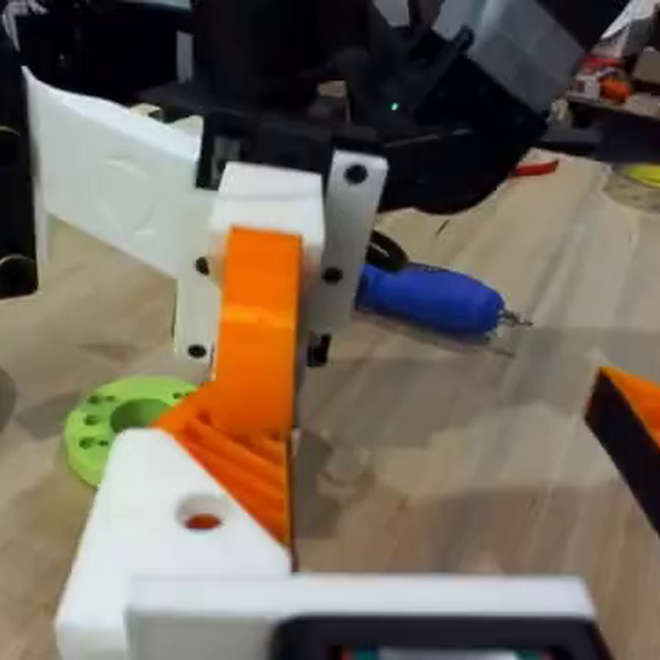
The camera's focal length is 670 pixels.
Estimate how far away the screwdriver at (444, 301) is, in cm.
50.8
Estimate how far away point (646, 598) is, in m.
0.332
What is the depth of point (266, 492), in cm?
11.0
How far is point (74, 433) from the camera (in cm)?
37.9
